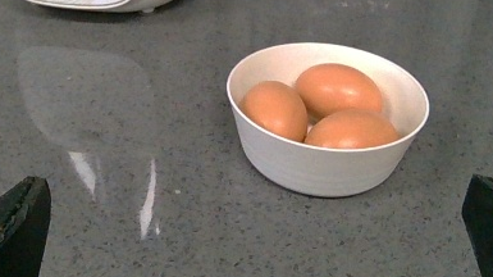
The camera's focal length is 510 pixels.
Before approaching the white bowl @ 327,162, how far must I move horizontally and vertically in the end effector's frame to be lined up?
right: 5.4 centimeters, then down: 10.1 centimeters
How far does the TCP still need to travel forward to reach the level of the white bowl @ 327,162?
about 13.1 centimeters
